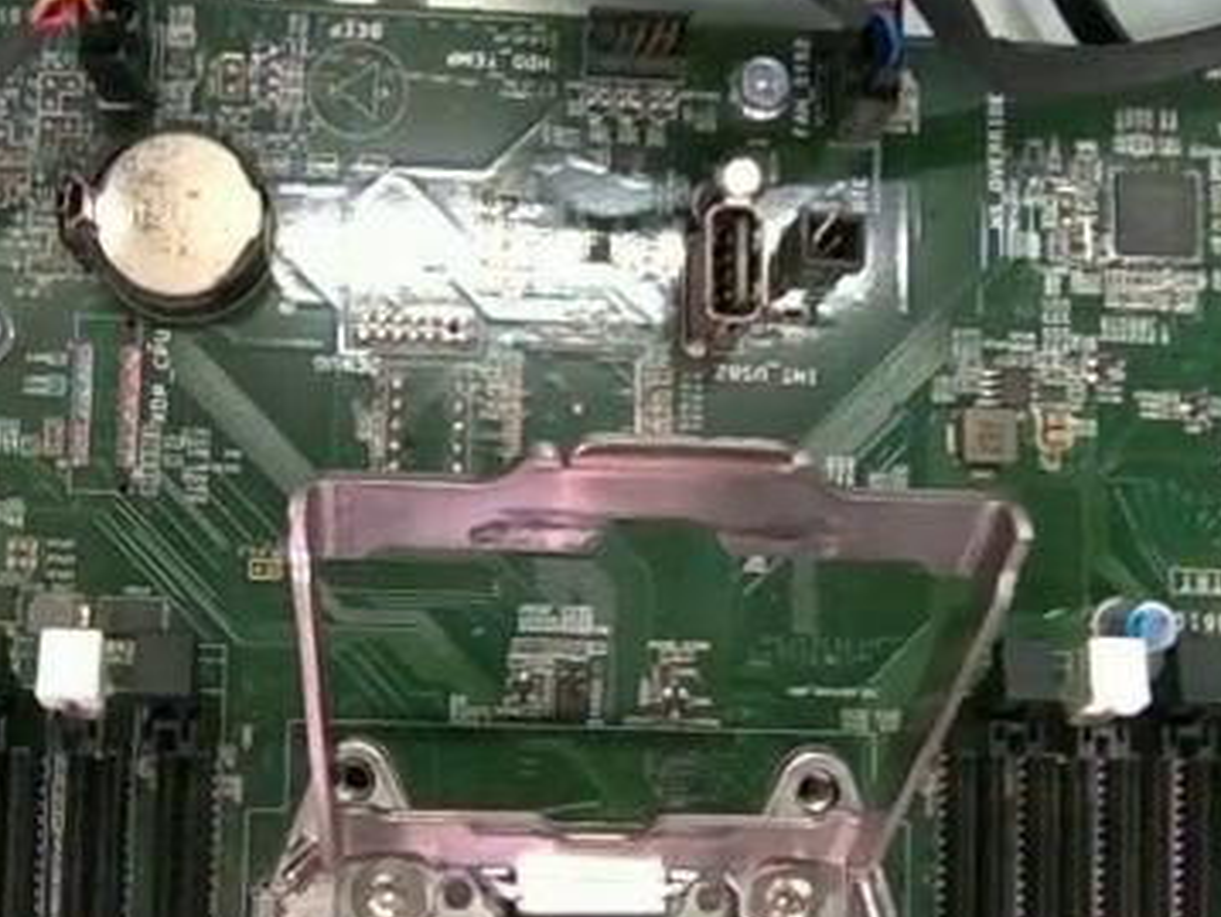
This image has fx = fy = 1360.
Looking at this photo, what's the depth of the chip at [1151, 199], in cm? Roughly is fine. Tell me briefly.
Depth: 17 centimeters.
